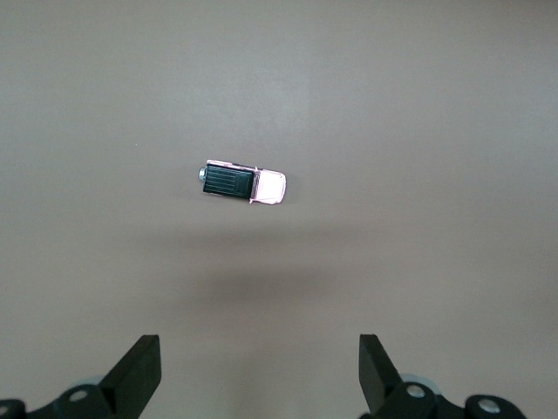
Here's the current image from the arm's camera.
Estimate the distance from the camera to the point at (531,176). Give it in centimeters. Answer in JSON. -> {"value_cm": 56.7}
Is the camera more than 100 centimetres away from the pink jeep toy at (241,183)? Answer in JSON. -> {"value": false}
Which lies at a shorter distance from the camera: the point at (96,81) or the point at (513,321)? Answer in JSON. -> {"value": "point at (96,81)"}
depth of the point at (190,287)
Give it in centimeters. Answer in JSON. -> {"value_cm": 56.8}
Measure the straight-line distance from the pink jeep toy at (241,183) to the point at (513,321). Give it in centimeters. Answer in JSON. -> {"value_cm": 55.0}
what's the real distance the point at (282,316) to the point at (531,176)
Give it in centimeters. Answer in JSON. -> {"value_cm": 48.6}
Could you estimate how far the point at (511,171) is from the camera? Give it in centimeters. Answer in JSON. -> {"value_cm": 56.3}
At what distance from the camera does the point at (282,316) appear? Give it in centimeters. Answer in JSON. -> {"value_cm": 58.5}
